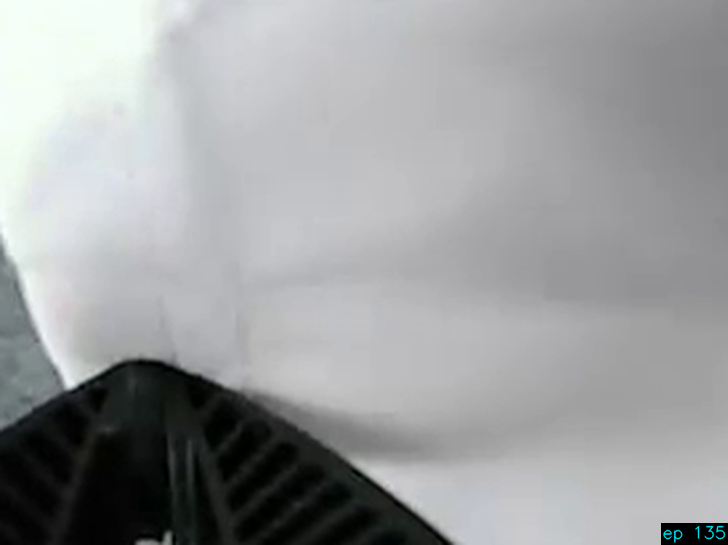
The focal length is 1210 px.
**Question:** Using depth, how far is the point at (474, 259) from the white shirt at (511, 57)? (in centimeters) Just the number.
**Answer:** 2.1

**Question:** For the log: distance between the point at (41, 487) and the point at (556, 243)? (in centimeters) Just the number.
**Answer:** 5.3

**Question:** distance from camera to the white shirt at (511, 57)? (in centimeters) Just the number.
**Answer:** 10.4

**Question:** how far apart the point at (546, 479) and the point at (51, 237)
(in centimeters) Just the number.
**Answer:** 6.0

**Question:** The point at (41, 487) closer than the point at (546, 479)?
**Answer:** yes

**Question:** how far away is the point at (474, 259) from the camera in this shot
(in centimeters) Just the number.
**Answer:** 11.7

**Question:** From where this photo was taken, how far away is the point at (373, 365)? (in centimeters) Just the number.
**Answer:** 12.3

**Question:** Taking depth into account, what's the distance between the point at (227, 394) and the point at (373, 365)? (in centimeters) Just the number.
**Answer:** 1.5

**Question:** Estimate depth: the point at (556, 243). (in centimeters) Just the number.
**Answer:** 11.7

